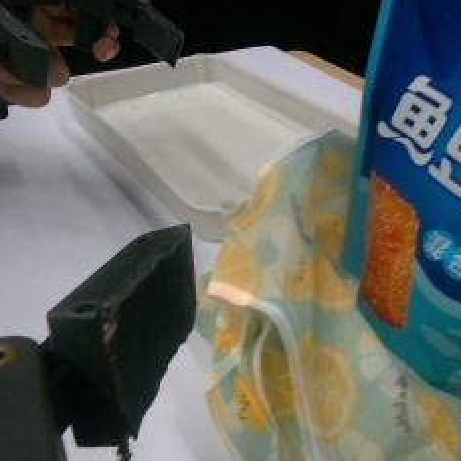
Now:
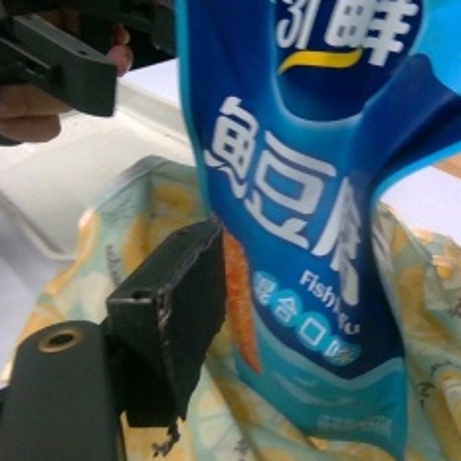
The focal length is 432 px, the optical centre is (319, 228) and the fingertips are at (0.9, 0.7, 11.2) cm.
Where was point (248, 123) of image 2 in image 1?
[436, 101]
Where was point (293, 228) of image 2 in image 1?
out of view
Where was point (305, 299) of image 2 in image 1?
out of view
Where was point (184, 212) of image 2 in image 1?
[329, 179]
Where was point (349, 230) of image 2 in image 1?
out of view
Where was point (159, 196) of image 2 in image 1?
[323, 159]
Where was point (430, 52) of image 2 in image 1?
out of view
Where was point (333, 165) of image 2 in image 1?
out of view
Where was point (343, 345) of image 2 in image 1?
out of view
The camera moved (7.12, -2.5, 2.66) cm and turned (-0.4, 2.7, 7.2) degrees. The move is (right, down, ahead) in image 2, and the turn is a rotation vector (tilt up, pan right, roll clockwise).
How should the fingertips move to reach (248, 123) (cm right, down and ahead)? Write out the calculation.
In image 1: (436, 101)
Lens distortion: small
Corrected for the turn = (436, 101) rotated by (0.4, -2.7, -7.2) degrees = (398, 87)
Shift in x = 398 - 248 = 150 px
Pixels from centre = 398 - 319 = 79 px
Depth = (focal length * move right - pixels from centre * move ahead) / shift = (432 * 7.12 - 79 * 2.66) / 150 = (3075.84 - 210.14) / 150 = 2865.7 / 150 = 19.1 cm
Right of the camera = (x - centre x) * depth / focal length = (248 - 319) * 19.1 / 432 = -3.1 cm
Down from the camera = (y - centre y) * depth / focal length = (123 - 228) * 19.1 / 432 = -4.6 cm
Offset = (right, down, depth) - fingertips = (-3.1, -4.6, 19.1) - (0.9, 0.7, 11.2) = (-4.0, -5.3, 7.9) cm
Is that point where the fingertips would close? no
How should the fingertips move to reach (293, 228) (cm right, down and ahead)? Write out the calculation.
In image 1: out of view, so can't triangulate
Estimated depth ≈ 16.9 cm
Right of the camera = (x - centre x) * depth / focal length = (293 - 319) * 16.9 / 432 = -1.0 cm
Down from the camera = (y - centre y) * depth / focal length = (228 - 228) * 16.9 / 432 = 0.0 cm
Offset = (right, down, depth) - fingertips = (-1.0, 0.0, 16.9) - (0.9, 0.7, 11.2) = (-1.9, -0.7, 5.7) cm
Is that point where the fingertips would close? no
